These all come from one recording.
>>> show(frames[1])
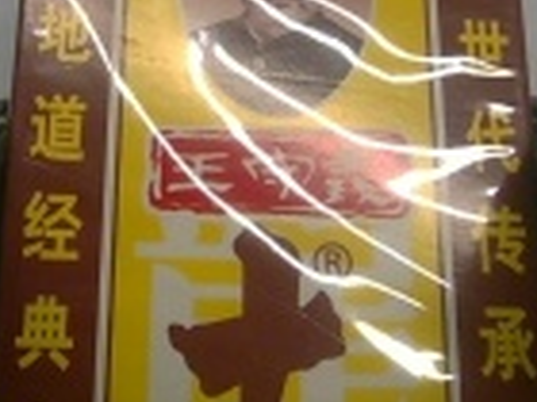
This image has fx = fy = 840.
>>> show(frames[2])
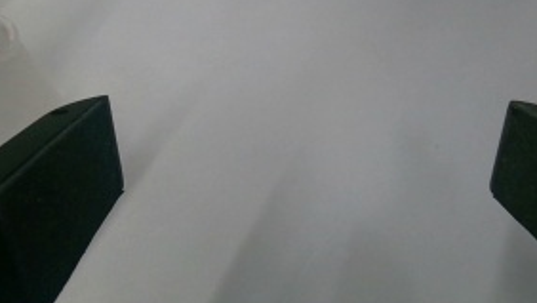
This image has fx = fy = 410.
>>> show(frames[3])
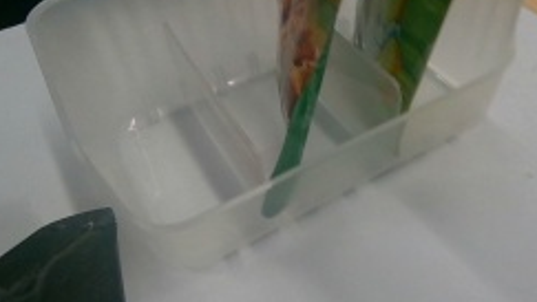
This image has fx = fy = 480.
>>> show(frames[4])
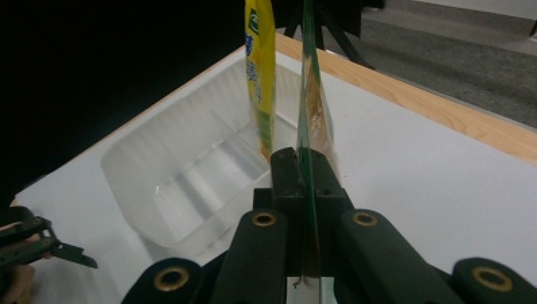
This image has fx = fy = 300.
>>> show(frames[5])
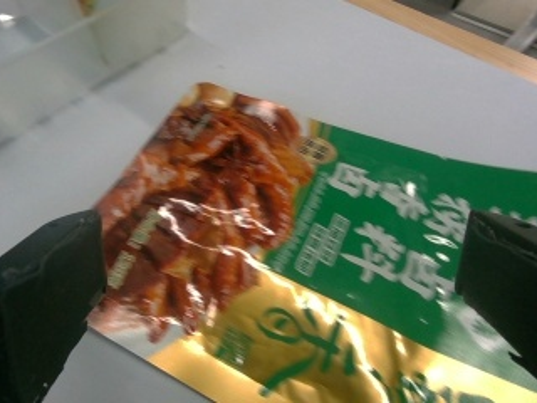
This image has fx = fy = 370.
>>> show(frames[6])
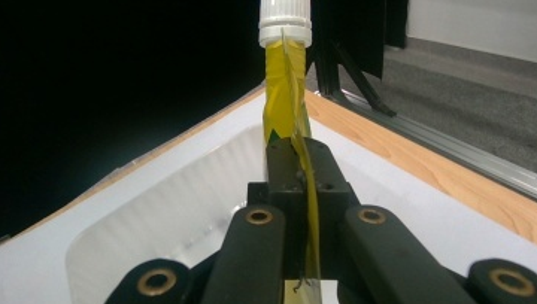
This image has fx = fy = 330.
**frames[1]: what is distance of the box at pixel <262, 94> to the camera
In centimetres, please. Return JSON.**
{"result_cm": 8.6}

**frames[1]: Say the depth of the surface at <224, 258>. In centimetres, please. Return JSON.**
{"result_cm": 8.3}

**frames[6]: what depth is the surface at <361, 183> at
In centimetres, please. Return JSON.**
{"result_cm": 38.1}

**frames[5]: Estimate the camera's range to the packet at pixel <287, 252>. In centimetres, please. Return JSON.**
{"result_cm": 17.4}

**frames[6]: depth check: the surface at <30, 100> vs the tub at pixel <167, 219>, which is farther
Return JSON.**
{"result": "surface at <30, 100>"}

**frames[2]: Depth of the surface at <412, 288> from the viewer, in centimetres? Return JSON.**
{"result_cm": 12.4}

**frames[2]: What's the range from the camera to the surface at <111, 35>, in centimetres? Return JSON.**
{"result_cm": 21.2}

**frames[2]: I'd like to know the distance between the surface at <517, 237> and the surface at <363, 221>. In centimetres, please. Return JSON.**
{"result_cm": 4.6}

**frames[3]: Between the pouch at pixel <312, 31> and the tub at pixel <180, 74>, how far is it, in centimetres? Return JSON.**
{"result_cm": 14.2}

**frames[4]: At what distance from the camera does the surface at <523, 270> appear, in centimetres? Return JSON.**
{"result_cm": 24.0}

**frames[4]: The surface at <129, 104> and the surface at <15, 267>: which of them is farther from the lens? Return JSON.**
{"result": "surface at <129, 104>"}

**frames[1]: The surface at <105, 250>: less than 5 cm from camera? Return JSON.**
{"result": false}

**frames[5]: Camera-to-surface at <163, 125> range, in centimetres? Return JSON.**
{"result_cm": 22.4}

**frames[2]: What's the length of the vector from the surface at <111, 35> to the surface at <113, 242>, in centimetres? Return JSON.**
{"result_cm": 11.3}

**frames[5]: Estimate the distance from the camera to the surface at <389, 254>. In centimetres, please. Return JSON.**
{"result_cm": 17.5}

